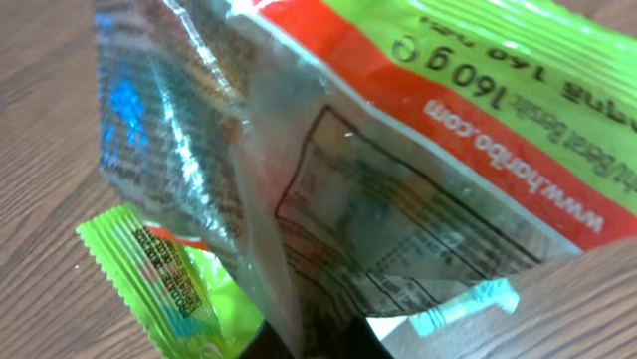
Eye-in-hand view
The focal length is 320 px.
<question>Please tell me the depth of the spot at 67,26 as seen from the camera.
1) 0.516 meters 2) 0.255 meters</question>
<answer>2) 0.255 meters</answer>
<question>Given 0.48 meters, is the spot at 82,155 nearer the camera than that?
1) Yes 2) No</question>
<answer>1) Yes</answer>
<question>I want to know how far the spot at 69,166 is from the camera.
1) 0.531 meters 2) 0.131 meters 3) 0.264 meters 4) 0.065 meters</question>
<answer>3) 0.264 meters</answer>
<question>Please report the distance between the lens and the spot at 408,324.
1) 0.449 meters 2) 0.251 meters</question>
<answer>2) 0.251 meters</answer>
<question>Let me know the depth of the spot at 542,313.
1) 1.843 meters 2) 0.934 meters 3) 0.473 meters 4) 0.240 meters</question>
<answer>4) 0.240 meters</answer>
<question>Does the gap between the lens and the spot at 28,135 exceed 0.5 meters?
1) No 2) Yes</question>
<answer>1) No</answer>
